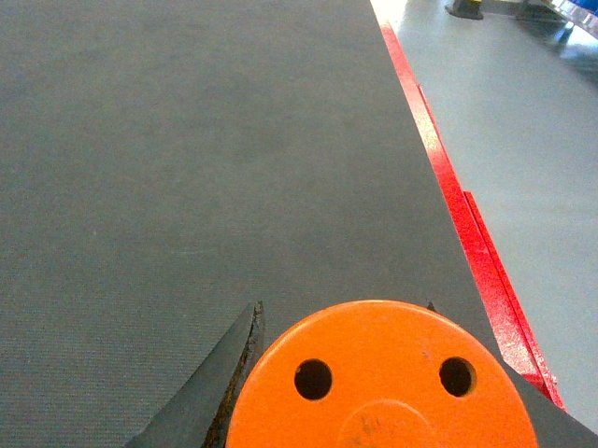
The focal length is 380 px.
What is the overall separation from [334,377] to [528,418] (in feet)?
0.110

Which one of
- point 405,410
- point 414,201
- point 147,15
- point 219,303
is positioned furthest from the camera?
point 147,15

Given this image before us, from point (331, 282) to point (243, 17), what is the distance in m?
0.639

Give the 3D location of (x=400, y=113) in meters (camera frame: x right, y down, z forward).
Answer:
(0.141, -0.175, 0.544)

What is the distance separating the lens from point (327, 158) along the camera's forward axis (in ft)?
1.465

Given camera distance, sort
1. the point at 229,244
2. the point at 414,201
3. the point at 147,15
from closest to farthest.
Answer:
the point at 229,244 → the point at 414,201 → the point at 147,15

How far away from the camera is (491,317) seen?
1.053 feet

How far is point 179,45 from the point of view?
2.019 feet

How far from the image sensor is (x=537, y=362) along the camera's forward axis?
0.298 m

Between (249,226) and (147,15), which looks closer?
(249,226)

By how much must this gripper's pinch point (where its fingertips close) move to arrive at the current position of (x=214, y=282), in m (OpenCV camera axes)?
(-0.083, 0.018, 0.206)

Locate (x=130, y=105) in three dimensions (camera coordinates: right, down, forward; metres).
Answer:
(-0.225, -0.166, 0.479)

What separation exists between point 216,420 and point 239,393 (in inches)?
0.46

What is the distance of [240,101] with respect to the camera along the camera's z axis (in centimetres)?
51.6

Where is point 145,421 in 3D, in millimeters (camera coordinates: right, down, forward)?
(-101, 120, 235)

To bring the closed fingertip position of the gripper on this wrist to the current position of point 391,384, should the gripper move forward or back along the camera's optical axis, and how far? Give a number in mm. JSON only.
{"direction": "back", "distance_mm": 39}

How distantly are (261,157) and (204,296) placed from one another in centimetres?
19.6

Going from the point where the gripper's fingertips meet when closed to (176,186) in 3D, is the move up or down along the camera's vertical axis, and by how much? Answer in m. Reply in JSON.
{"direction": "up", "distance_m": 0.071}

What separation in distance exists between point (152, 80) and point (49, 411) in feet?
1.459

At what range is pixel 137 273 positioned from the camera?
1.001 ft

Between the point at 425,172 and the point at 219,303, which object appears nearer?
the point at 219,303

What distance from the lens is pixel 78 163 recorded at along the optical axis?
390 millimetres

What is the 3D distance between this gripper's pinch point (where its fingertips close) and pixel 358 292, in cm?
22.2

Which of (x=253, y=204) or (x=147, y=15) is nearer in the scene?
(x=253, y=204)

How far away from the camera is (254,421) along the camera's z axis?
2.49 inches

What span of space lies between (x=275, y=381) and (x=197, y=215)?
31.1 centimetres

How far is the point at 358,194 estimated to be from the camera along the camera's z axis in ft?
1.334
